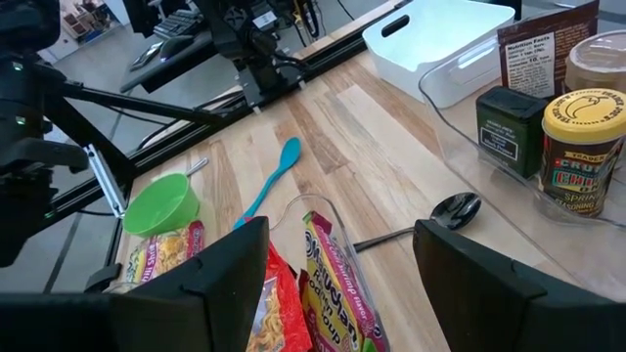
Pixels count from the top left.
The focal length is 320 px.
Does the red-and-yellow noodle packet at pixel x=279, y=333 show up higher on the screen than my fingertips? no
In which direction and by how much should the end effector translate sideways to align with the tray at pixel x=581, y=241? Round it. right: 22 cm
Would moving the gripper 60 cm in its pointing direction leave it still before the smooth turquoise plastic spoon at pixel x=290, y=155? no
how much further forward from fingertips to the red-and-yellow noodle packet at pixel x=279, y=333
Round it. around 4 cm
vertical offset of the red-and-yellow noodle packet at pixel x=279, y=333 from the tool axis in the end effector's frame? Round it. down: 9 cm
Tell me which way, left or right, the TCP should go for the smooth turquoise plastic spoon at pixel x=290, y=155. left
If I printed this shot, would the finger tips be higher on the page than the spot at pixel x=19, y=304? yes
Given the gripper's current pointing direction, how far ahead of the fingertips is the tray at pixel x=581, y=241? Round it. around 14 cm
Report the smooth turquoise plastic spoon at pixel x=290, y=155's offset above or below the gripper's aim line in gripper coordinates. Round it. down: 9 cm
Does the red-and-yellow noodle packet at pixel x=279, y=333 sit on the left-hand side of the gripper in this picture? yes
